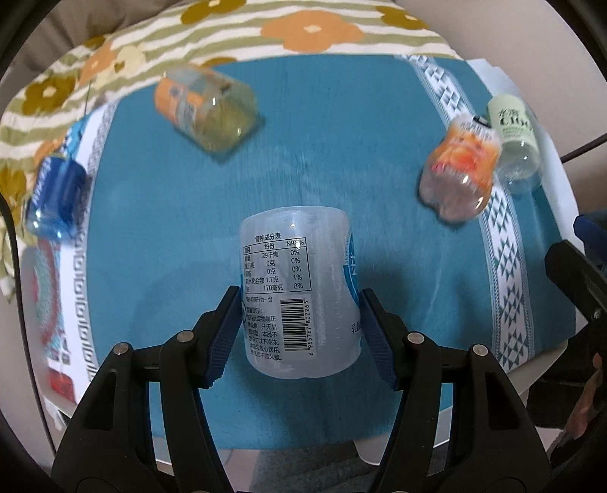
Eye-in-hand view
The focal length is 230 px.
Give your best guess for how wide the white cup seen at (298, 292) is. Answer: Roughly 4.8 centimetres.
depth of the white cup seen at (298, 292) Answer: Roughly 8.3 centimetres.
